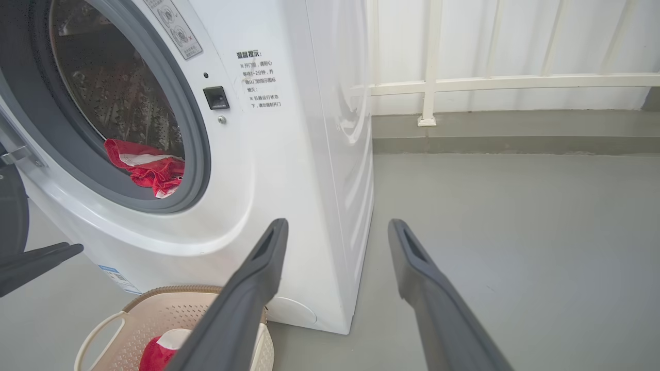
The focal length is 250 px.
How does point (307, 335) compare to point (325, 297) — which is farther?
point (307, 335)

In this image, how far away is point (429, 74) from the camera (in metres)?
0.811

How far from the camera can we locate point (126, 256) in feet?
1.505

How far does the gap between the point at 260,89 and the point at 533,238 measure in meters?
0.668

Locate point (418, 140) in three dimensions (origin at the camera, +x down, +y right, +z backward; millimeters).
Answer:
(-150, 304, -858)

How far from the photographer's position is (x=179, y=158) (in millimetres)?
434

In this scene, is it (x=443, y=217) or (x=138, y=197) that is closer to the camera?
(x=138, y=197)

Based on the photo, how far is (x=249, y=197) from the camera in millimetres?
290

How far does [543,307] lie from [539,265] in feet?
0.331

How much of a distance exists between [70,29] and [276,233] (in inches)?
20.25

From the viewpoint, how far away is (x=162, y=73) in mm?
233

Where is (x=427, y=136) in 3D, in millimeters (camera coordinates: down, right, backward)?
(-163, 332, -849)

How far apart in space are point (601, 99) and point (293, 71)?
46.46 inches

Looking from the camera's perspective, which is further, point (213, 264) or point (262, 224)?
point (213, 264)

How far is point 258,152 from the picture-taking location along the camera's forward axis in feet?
0.791

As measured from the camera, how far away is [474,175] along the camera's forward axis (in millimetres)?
778

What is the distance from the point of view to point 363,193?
1.644ft

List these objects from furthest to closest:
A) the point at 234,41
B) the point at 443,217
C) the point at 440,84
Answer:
the point at 440,84
the point at 443,217
the point at 234,41

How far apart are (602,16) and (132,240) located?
1.292m

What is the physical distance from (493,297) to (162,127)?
771 millimetres

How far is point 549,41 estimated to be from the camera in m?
0.733

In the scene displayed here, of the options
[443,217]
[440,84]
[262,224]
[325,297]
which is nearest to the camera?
[262,224]

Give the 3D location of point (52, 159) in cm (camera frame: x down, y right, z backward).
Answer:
(-4.0, -43.6, -37.2)
